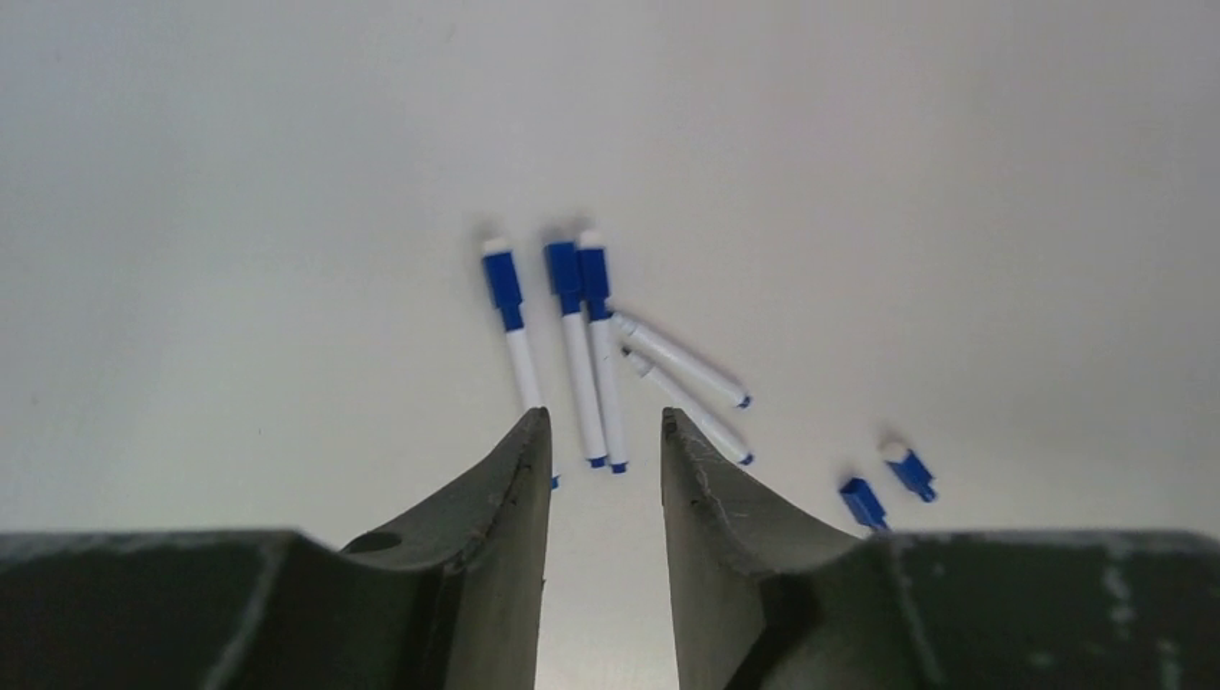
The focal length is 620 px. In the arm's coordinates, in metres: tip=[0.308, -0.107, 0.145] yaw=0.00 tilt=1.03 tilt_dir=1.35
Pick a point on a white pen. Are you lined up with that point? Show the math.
White pen: pixel (649, 373)
Where the gripper would land, going straight down: (506, 418)
Offset right in the picture ≈ 0.068 m
Offset up in the picture ≈ 0.021 m
Picture right, in the arm's axes = (cos(yaw), sin(yaw)) = (cos(0.00), sin(0.00)) = (1.000, 0.000)
Picture up, in the arm's axes = (-sin(yaw), cos(yaw)) = (0.000, 1.000)
Move = offset right * picture right + offset up * picture up = 0.068 * (1.000, 0.000) + 0.021 * (0.000, 1.000) = (0.068, 0.021) m
New position = tip + move = (0.308, -0.107) + (0.068, 0.021) = (0.376, -0.086) m
Length of the move = sqrt(0.068^2 + 0.021^2) = 0.071 m
Lined up (within 0.02 m)? 0.071 >= 0.02, so no
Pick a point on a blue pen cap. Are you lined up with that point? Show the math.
Blue pen cap: pixel (561, 250)
Where the gripper would land, going straight down: (506, 418)
Offset right in the picture ≈ 0.022 m
Offset up in the picture ≈ 0.075 m
Picture right, in the arm's axes = (cos(yaw), sin(yaw)) = (cos(0.00), sin(0.00)) = (1.000, 0.000)
Picture up, in the arm's axes = (-sin(yaw), cos(yaw)) = (0.000, 1.000)
Move = offset right * picture right + offset up * picture up = 0.022 * (1.000, 0.000) + 0.075 * (0.000, 1.000) = (0.022, 0.075) m
New position = tip + move = (0.308, -0.107) + (0.022, 0.075) = (0.330, -0.032) m
Length of the move = sqrt(0.022^2 + 0.075^2) = 0.078 m
Lined up (within 0.02 m)? 0.078 >= 0.02, so no
